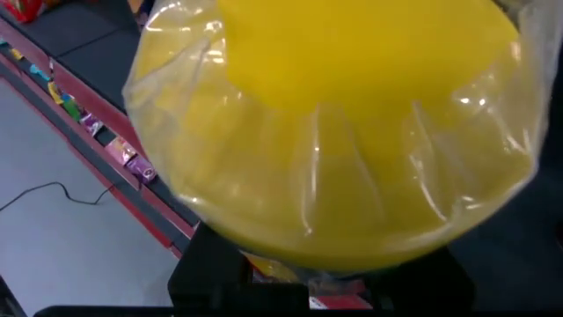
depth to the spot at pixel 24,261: 121.9 cm
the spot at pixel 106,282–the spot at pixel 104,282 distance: 0.7 cm
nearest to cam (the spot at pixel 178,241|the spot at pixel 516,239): the spot at pixel 516,239
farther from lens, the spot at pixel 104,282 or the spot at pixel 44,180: the spot at pixel 44,180
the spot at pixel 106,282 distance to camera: 115.9 cm
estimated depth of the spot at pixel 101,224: 128.8 cm
